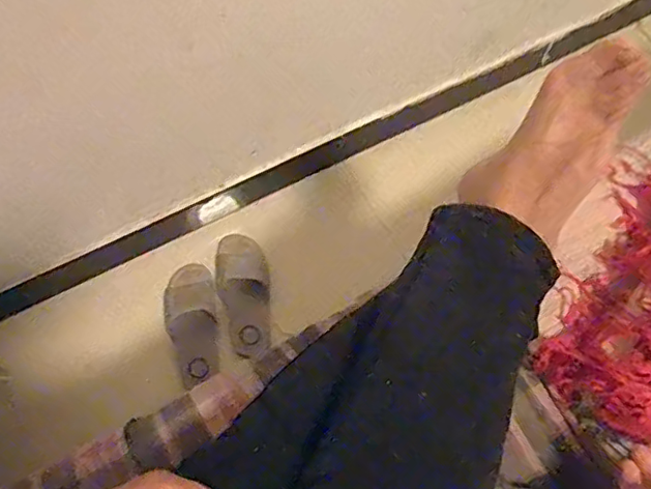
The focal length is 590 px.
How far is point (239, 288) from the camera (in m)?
1.069
